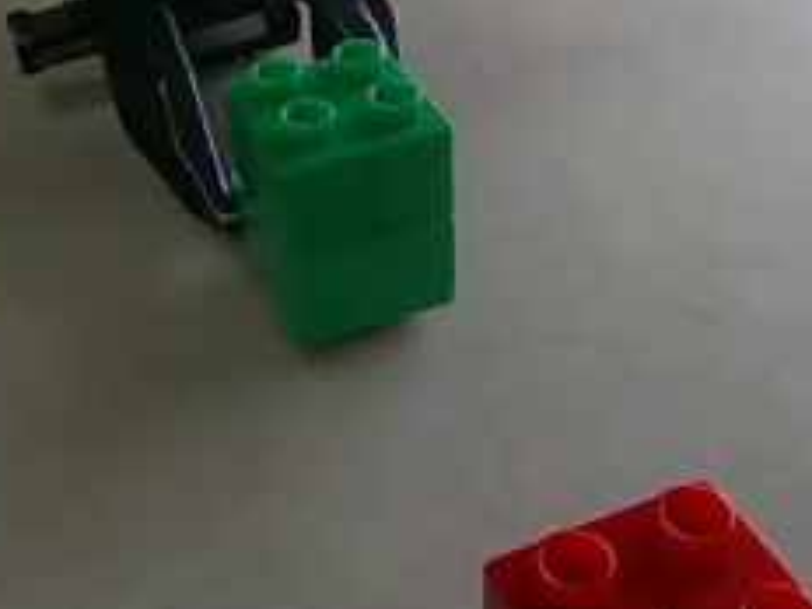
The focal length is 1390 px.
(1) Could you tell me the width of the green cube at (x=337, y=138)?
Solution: Close to 4 cm.
